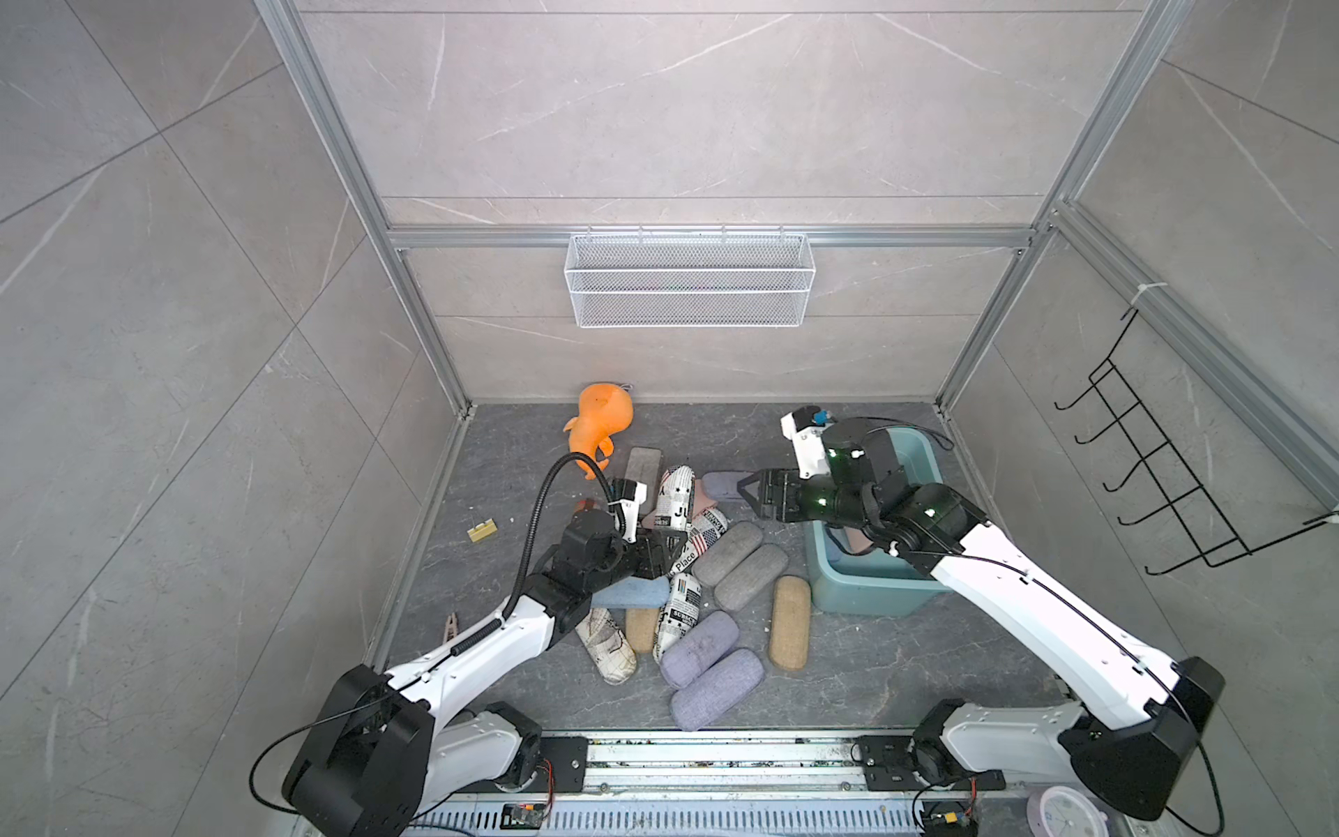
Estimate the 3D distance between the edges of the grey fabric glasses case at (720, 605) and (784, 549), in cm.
16.2
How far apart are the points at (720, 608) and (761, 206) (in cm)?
71.8
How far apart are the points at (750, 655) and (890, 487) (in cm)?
43.3
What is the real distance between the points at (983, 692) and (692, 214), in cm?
94.8
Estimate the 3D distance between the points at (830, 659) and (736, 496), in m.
0.333
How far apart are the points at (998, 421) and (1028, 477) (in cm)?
14.2
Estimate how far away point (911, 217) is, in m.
0.925
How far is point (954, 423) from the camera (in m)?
1.267
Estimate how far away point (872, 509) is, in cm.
53.0
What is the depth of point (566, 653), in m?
0.860
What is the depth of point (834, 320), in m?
1.093
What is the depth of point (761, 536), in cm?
97.2
